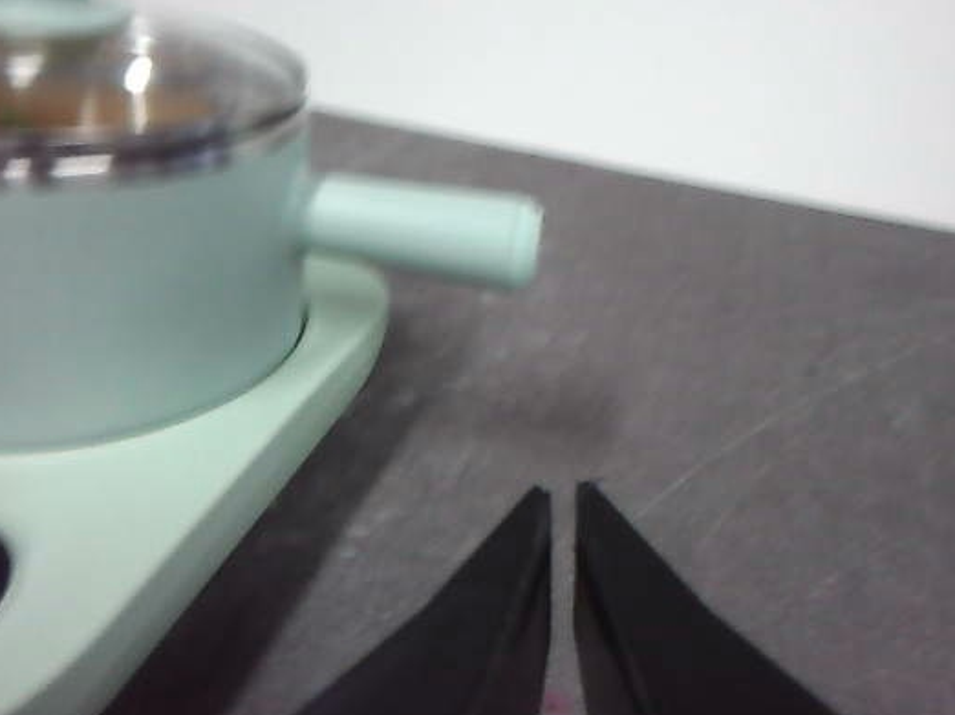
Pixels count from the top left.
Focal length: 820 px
Prompt: If the arm swaps the places of the steamer and the side handle, which way does the side handle travel in the image, right or left?
Options: right | left
Response: left

Prompt: From the camera's view, which side of the steamer faces away from the side handle, left or right, so a sideways reach there won't hit the side handle?
Options: right | left
Response: left

